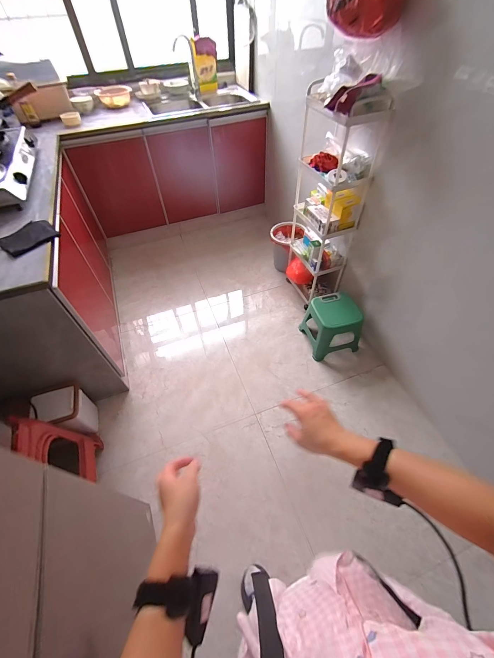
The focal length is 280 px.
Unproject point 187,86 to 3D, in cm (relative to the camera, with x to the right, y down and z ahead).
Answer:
(-44.5, -178.0, 211.3)

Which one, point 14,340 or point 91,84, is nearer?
point 14,340

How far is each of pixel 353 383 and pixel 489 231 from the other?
83.8 centimetres

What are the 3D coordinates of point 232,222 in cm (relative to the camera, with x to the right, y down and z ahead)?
(-13.4, -90.8, 243.9)

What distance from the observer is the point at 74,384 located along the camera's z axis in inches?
51.38

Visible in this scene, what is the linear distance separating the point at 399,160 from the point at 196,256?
149.9cm

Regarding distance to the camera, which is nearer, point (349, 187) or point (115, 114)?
point (349, 187)

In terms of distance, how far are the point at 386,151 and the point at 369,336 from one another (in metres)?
0.925

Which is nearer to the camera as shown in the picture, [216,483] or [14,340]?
[14,340]

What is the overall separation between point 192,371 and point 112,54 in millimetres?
2177

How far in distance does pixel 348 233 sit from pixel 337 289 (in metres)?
0.342

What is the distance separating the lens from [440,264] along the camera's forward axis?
1.212 metres

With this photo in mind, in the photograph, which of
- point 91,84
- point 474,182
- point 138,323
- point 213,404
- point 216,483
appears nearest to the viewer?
point 474,182

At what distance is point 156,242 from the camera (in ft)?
7.913

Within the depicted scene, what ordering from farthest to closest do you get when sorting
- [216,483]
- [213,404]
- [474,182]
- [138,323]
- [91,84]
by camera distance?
[91,84]
[138,323]
[213,404]
[216,483]
[474,182]

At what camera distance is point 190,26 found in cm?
200.4

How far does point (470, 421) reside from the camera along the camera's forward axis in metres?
1.198

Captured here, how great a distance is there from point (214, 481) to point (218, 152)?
234.0 centimetres

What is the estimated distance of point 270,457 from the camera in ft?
4.177

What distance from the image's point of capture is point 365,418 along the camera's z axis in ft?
4.306

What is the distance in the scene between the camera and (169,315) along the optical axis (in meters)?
1.772

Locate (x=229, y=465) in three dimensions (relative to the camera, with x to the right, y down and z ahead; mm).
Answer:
(-83, 635, 1267)

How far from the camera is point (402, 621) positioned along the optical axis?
35.7 cm
